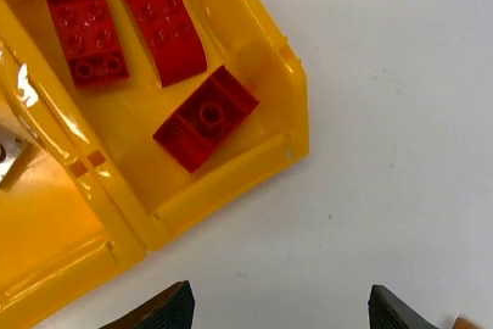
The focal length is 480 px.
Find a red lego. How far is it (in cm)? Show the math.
Position in the image: (160, 15)
Edges: (142, 40), (190, 18)
Span in pixels = sqrt((190 - 142)**2 + (40 - 18)**2) = 53 px
Real span ~ 3.2 cm
Depth = focal length * real span / span in pixels = 480 * 3.2 / 53 = 29.0 cm
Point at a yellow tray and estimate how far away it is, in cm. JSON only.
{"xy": [0, 256], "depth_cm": 27.7}
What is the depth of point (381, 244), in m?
0.363
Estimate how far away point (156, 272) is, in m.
0.311
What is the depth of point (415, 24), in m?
0.368
